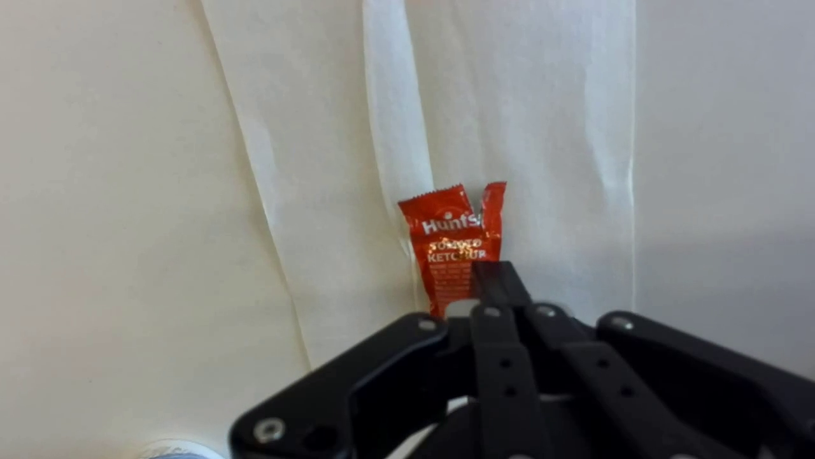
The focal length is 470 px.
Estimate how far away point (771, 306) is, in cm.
21.7
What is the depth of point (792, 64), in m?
0.176
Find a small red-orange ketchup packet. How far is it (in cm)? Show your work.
Location: (454, 233)
Endpoints: (417, 260), (500, 235)
Size in pixels = √((500 - 417)² + (260 - 235)²) = 87 px
Actual size ≈ 3.8 cm
Distance from the camera = focal length · actual size / size in pixels = 470 · 3.8 / 87 = 20.5 cm
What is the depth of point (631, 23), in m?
0.171
